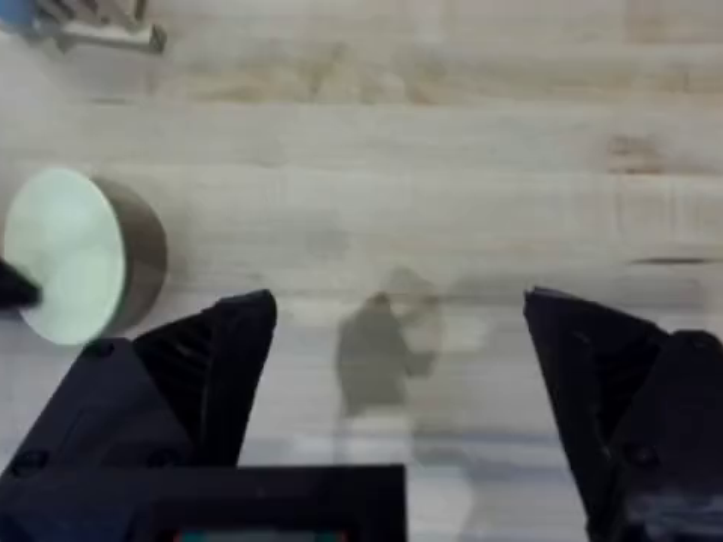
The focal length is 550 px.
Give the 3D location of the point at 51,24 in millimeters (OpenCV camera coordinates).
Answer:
(-217, -174, 399)

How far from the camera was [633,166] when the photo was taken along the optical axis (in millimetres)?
361

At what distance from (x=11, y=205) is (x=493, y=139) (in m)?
0.345

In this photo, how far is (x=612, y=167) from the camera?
36.2cm

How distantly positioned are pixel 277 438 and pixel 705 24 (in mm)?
407

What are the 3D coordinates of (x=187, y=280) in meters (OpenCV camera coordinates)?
(-0.120, 0.007, 0.389)

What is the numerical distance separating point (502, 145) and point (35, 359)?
35.5 centimetres

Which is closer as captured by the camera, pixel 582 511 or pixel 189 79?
pixel 582 511

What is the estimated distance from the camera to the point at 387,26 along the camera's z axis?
38.9 cm

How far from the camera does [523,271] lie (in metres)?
0.363

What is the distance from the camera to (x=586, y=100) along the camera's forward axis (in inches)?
14.50

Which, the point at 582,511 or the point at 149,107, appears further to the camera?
the point at 149,107

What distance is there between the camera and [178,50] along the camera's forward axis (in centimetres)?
40.5

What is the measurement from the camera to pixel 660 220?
1.166 feet

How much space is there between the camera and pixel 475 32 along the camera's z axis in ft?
1.250

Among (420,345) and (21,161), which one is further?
(21,161)

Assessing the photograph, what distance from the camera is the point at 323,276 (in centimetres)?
37.9

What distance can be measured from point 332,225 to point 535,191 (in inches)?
5.53

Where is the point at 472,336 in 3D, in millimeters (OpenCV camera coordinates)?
(74, 44, 363)

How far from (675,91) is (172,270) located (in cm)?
36.7

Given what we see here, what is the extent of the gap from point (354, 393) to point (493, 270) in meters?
0.124
